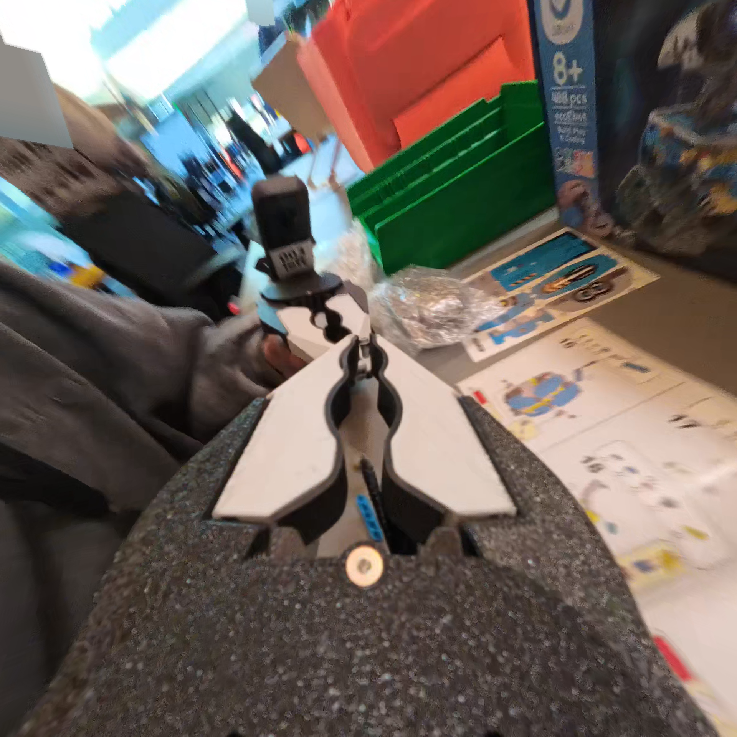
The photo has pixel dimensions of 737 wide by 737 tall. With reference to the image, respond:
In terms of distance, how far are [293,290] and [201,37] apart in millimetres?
5672

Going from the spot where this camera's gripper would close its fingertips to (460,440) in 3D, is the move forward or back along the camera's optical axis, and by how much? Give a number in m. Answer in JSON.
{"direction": "back", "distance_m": 0.072}

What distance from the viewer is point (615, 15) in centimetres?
19.7

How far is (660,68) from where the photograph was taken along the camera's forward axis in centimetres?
19.2

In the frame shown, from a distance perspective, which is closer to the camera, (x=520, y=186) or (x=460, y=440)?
(x=460, y=440)

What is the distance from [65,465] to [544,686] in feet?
1.273

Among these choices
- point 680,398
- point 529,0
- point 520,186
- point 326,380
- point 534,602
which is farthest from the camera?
point 520,186

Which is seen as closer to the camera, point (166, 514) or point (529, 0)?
point (166, 514)

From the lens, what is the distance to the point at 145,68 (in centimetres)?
388.6

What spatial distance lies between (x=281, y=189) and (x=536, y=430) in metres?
0.266

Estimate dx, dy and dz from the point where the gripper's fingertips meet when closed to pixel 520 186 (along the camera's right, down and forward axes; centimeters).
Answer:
(18.1, -20.1, 21.5)

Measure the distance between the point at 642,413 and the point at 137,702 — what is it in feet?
0.860

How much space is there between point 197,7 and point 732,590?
5.999m

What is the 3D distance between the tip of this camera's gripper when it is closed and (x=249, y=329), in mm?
265

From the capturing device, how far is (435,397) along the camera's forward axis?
0.094 m

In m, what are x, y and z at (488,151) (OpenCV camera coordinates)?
(0.196, -0.356, 0.506)

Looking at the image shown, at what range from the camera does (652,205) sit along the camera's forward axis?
252 millimetres

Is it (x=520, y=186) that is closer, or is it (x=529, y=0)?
(x=529, y=0)

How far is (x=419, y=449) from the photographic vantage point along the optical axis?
7.8cm

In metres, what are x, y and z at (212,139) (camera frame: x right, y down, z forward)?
(-2.109, -3.102, 4.190)

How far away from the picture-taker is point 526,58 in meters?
0.470

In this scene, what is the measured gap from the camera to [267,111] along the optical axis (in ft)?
12.049

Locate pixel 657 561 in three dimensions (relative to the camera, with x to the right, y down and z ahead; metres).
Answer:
(0.147, 0.098, 0.157)

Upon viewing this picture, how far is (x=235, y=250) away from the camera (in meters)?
0.955

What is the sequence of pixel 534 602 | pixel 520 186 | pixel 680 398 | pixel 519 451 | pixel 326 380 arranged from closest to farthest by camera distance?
1. pixel 534 602
2. pixel 519 451
3. pixel 326 380
4. pixel 680 398
5. pixel 520 186

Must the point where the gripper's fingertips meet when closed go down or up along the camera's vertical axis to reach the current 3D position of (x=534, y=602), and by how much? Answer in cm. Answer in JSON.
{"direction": "down", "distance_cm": 5.1}

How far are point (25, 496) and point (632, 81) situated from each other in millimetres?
549
